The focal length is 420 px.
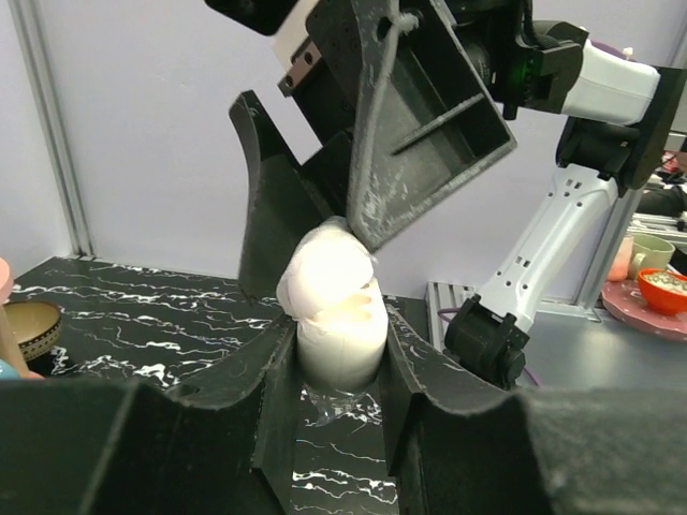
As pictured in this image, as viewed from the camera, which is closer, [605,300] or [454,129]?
[454,129]

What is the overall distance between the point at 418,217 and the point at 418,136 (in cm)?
3.0

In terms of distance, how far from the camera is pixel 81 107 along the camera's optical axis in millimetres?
756

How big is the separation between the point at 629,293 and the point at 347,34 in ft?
2.806

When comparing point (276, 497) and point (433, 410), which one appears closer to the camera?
point (433, 410)

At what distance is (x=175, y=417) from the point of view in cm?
4.4

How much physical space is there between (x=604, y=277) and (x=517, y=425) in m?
0.859

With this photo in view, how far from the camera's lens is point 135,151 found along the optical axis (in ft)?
2.569

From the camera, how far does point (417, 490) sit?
3.35 inches

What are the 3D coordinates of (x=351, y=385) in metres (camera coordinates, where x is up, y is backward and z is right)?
(-0.035, -0.119, 0.002)

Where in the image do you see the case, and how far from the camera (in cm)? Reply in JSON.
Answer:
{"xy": [333, 311], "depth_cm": 12.0}

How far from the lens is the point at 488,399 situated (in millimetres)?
68

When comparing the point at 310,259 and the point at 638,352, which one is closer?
the point at 310,259

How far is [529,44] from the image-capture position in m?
0.265

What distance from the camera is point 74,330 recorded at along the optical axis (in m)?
0.633

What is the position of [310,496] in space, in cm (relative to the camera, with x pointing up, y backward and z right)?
(-24.3, -43.0, -3.6)

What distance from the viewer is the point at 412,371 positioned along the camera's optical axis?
0.089 metres

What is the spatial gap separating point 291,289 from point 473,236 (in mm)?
720
